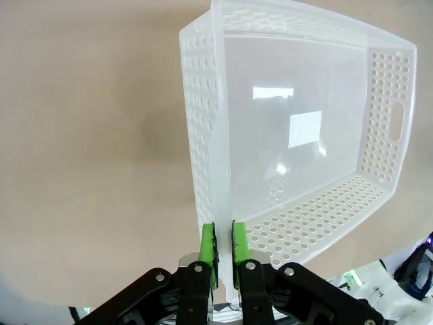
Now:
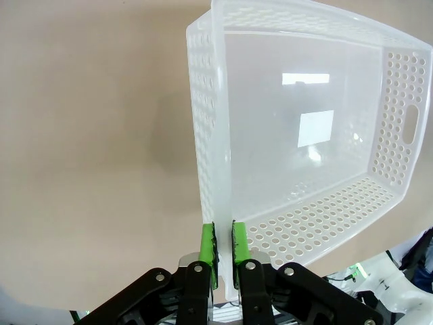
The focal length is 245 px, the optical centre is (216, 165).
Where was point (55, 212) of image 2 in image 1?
[67, 203]
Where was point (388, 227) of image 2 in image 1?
[383, 234]
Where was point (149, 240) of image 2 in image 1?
[158, 234]
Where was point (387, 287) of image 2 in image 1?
[381, 294]
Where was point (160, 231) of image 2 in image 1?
[171, 226]
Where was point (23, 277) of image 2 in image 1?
[24, 270]
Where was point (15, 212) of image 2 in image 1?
[25, 201]
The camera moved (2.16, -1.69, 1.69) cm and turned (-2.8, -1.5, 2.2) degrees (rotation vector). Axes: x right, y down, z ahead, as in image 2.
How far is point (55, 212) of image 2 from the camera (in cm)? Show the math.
Same point in image 1: (67, 203)
Lens distortion: too large to triangulate
Estimated depth ~ 24.5 cm
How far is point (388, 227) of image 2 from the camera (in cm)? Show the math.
Same point in image 1: (383, 234)
Lens distortion: too large to triangulate
Estimated depth ~ 41.8 cm
